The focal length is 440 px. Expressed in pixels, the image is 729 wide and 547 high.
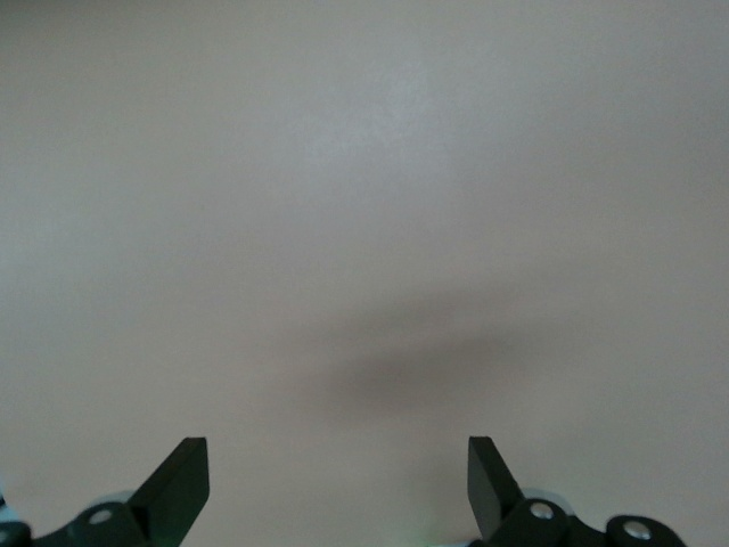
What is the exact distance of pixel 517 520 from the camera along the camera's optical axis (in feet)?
0.33

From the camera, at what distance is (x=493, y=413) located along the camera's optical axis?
1.818 ft

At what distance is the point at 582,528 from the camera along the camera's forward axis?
0.10 metres

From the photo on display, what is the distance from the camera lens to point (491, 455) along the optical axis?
13.5cm

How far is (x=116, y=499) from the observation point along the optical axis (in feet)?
1.95

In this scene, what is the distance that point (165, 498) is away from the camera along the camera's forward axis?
11.9 cm

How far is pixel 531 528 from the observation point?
9.8cm

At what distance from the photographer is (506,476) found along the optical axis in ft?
0.40

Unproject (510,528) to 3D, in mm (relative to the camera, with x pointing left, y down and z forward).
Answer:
(-32, 56, 98)

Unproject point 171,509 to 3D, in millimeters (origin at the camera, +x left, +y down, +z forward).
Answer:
(55, 65, 123)

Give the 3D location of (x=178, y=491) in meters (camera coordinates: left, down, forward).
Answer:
(0.055, 0.062, 0.127)

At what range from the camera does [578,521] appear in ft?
0.35
